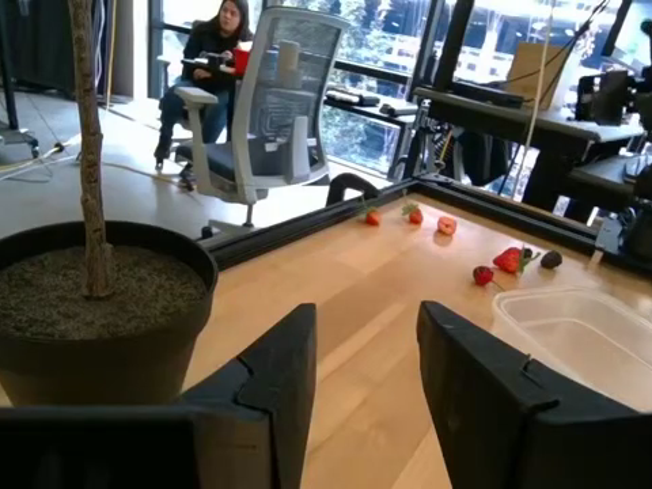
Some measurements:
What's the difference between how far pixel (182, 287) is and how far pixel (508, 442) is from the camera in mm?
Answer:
199 mm
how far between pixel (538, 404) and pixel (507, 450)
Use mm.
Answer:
9 mm
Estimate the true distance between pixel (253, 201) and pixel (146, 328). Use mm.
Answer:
1614 mm
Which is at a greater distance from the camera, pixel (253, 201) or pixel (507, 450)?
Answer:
pixel (253, 201)
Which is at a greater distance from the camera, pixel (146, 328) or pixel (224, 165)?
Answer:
pixel (224, 165)
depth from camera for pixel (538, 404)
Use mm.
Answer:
60 mm
